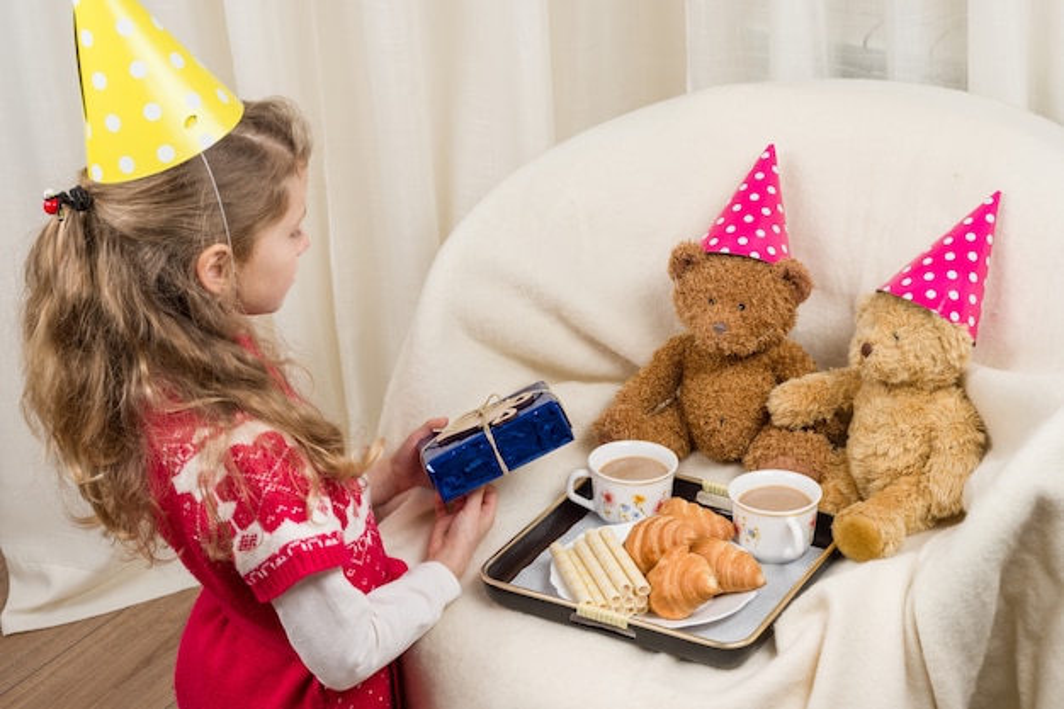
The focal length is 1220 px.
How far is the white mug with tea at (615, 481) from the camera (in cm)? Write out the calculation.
Edge pixels: (566, 481), (673, 481)
Actual size ≈ 11.0 cm
Apparent size = 673 − 566 = 107 px
Depth = focal length × actual size ÷ apparent size = 1220 × 11.0 ÷ 107 = 125.4 cm
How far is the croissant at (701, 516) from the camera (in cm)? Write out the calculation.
Edge pixels: (662, 504), (733, 539)
Actual size ≈ 7.6 cm
Apparent size = √((733 − 662)² + (539 − 504)²) = 79 px
Depth = focal length × actual size ÷ apparent size = 1220 × 7.6 ÷ 79 = 117.4 cm
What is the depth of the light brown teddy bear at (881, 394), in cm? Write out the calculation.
Edge pixels: (998, 192), (851, 559)
Actual size ≈ 37.1 cm
Apparent size = √((998 − 851)² + (559 − 192)²) = 395 px
Depth = focal length × actual size ÷ apparent size = 1220 × 37.1 ÷ 395 = 114.6 cm
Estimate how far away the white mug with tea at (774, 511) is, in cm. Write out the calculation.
Edge pixels: (727, 494), (821, 494)
Actual size ≈ 8.9 cm
Apparent size = 821 − 727 = 94 px
Depth = focal length × actual size ÷ apparent size = 1220 × 8.9 ÷ 94 = 115.5 cm
